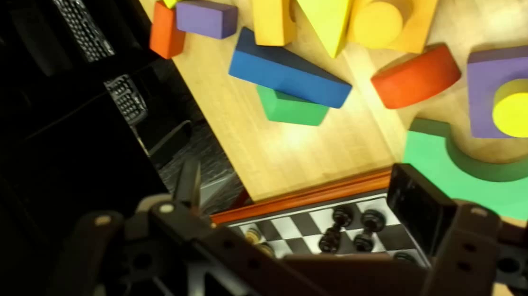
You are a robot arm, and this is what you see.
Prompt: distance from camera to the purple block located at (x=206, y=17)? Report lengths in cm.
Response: About 44.9 centimeters.

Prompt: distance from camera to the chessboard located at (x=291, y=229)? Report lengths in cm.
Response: About 57.2 centimeters.

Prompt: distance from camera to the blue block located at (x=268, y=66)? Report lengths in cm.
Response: About 41.7 centimeters.

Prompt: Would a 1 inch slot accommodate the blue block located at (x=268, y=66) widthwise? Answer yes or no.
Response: no

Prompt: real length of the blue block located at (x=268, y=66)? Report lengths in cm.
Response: Somewhere around 15.0 centimeters.

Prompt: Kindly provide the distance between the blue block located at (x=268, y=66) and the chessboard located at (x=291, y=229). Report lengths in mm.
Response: approx 289 millimeters

